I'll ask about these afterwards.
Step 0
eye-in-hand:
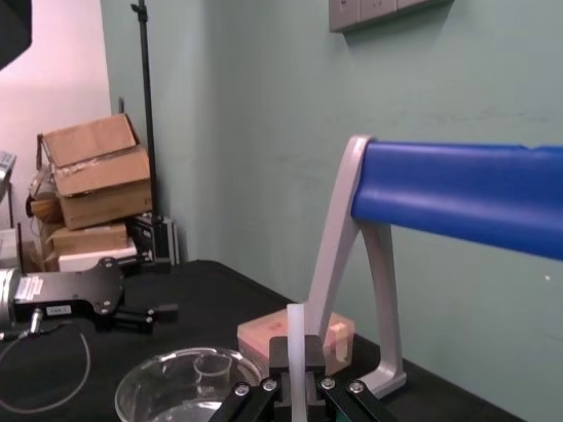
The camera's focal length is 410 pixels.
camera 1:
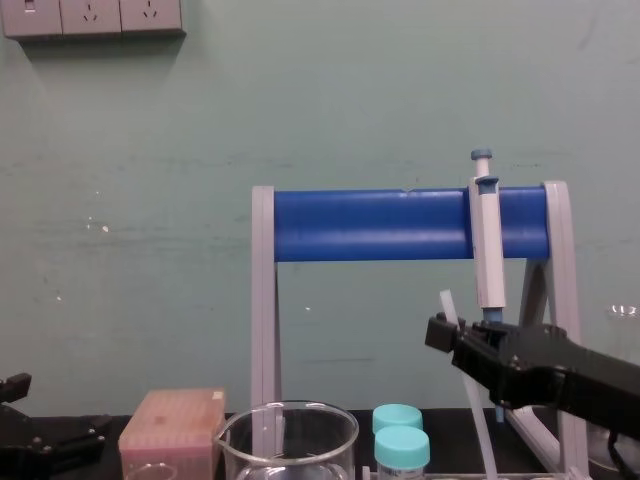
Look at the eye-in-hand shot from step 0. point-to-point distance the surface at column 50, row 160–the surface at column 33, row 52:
971 mm
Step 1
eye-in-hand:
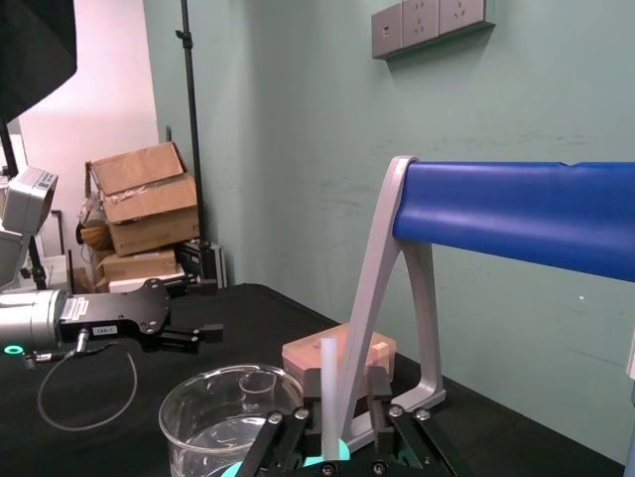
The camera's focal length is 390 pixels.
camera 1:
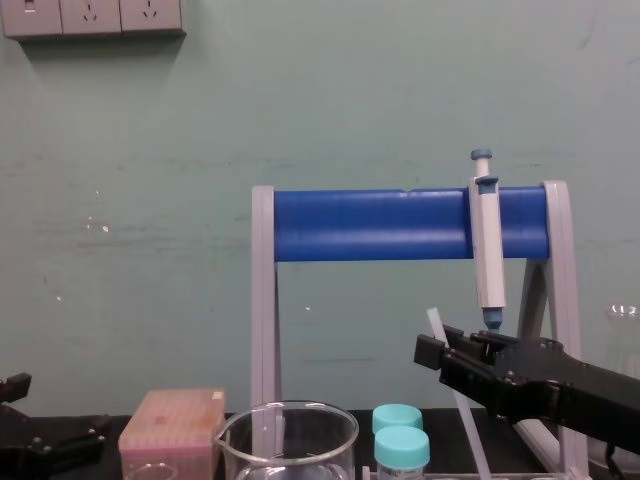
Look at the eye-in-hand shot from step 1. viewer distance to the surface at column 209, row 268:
1248 mm
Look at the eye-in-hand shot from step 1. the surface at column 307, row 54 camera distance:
1075 mm
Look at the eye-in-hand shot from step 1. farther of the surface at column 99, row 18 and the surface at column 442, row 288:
The surface at column 99, row 18
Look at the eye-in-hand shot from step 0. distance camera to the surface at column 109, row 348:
529 mm
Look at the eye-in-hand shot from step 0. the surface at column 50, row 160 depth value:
1689 mm
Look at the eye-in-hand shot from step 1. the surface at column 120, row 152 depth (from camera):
2396 mm
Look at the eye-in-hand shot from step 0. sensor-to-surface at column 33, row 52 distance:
2228 mm
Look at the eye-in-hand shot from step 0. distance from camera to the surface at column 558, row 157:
245 mm
